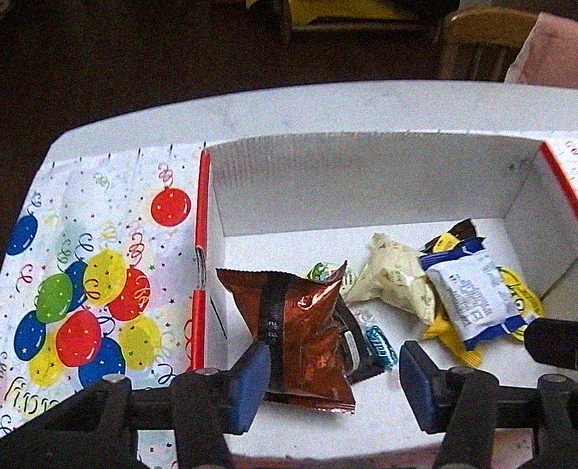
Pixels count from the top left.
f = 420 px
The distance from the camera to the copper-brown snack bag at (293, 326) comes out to 243 millimetres.
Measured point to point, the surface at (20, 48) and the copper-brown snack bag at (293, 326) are 2961 millimetres apart.
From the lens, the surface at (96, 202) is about 411 millimetres away.
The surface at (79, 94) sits 1784 millimetres from the camera.
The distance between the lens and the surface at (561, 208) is 285 millimetres.
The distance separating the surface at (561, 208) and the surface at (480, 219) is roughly 105 millimetres.
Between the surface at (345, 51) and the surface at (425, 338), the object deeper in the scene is the surface at (345, 51).
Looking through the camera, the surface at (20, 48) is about 2197 millimetres away.
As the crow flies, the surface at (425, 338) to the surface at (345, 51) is 1832 millimetres.
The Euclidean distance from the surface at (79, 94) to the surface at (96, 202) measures 1720 millimetres.
